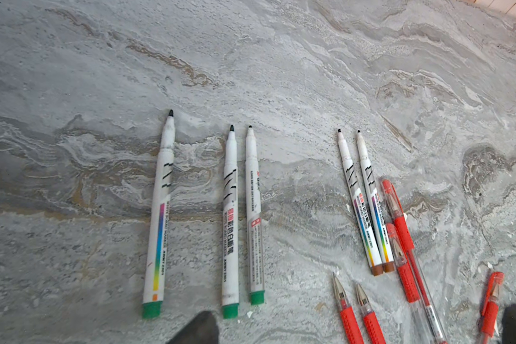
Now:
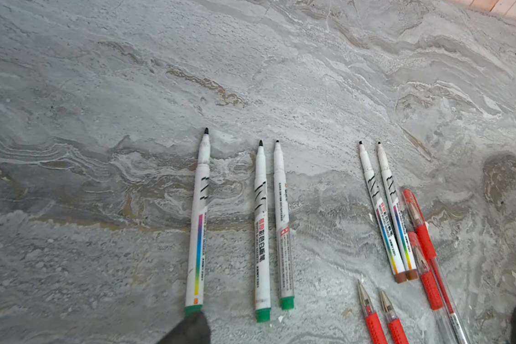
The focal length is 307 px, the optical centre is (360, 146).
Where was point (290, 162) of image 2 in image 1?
[263, 149]
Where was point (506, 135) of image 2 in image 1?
[486, 127]
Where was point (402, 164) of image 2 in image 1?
[382, 154]
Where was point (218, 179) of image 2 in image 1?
[183, 166]
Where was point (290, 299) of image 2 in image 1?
[261, 293]
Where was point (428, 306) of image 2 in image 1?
[405, 298]
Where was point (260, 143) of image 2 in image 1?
[232, 128]
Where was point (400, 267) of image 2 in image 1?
[377, 259]
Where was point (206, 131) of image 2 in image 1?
[171, 113]
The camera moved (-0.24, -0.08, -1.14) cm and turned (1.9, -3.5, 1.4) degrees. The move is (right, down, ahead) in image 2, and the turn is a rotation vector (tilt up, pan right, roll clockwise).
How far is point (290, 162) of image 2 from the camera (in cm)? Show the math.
In image 1: (263, 149)
Lens distortion: small
Without the rotation = (263, 149) rotated by (-1.9, 3.5, -1.4) degrees = (283, 161)
Parallax in x = 283 - 290 = -7 px, too small to triangulate
Estimated depth ≈ 27.7 cm
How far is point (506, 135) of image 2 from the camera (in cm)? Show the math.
In image 1: (486, 127)
Lens distortion: small
Without the rotation = (486, 127) rotated by (-1.9, 3.5, -1.4) degrees = (508, 133)
Parallax in x = 508 - 506 = 2 px, too small to triangulate
Estimated depth ≈ 44.1 cm
